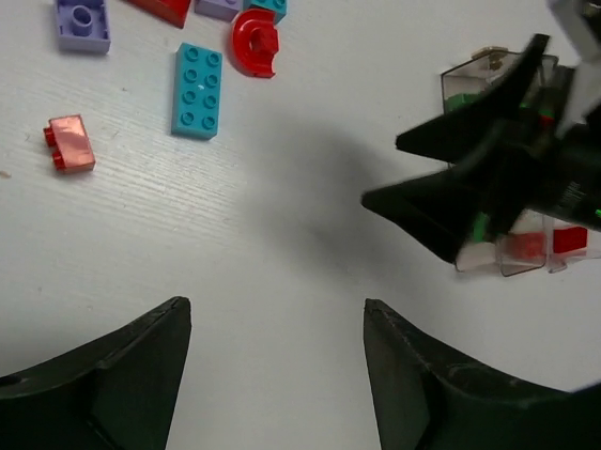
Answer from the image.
If a perception system reported the cyan two-by-four brick at (x=199, y=90)'s side relative to the gripper in the camera view without error, which side would it report, left or right? Answer: left
If the small red brick at (x=68, y=144) shifted slightly right in the frame, would the horizontal distance between the small red brick at (x=68, y=144) and the cyan two-by-four brick at (x=199, y=90) shrink? Answer: yes
Which of the gripper's sides, right or left, faces away from the purple brick at (x=82, y=24) from the wrist camera's view? Answer: right
Should a person facing the camera turn left to look at the purple brick at (x=82, y=24)? Answer: no
A stop to keep the small red brick at (x=68, y=144) from being shoved away by the gripper should go on which side of the small red brick at (x=68, y=144), right or left, in the camera's view? Answer: left
